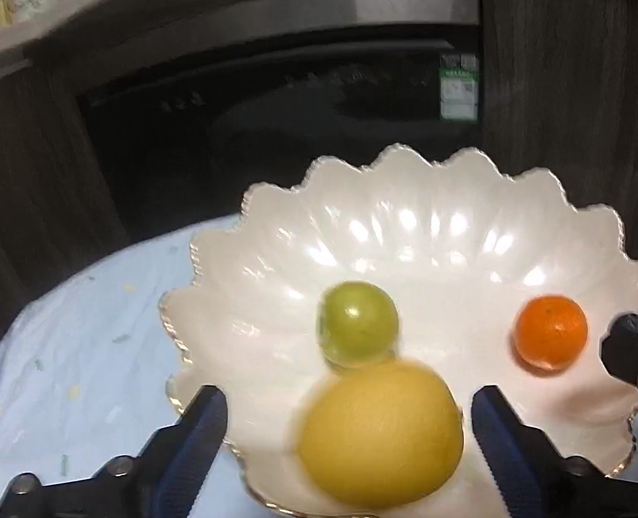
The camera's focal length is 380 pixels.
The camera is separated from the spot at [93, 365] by 25.0 cm.
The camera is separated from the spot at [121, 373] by 24.2 cm.
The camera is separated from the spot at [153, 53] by 42.9 cm.
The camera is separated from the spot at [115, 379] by 23.8 cm.
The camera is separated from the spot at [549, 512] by 5.3 cm.
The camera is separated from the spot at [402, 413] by 11.9 cm.
